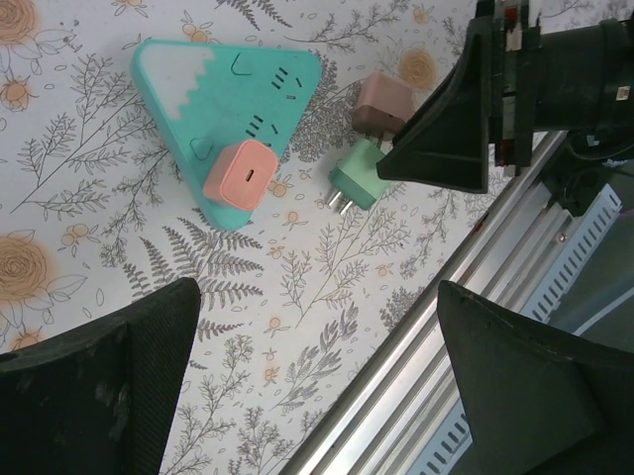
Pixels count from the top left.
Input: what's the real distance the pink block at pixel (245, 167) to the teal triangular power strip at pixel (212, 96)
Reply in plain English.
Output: Estimated: 6.6 centimeters.
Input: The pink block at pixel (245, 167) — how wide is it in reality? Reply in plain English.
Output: roughly 3.5 centimeters
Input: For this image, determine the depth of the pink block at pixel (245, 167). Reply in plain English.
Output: The camera is 23.6 centimeters from the pink block at pixel (245, 167).
